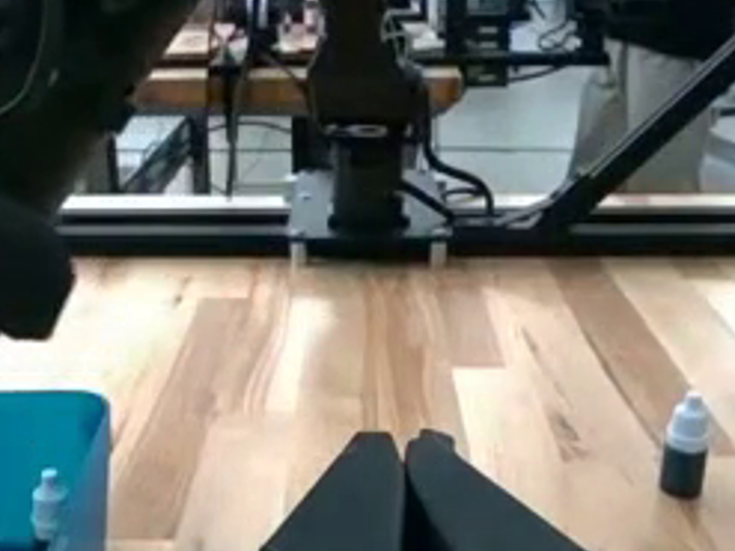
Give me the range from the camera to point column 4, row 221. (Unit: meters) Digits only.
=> 0.238
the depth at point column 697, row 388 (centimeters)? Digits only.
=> 56.8
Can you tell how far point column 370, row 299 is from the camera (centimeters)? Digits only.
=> 72.0
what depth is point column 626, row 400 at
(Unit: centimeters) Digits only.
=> 54.9
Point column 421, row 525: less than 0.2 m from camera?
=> Yes
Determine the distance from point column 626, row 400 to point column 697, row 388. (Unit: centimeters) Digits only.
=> 5.0
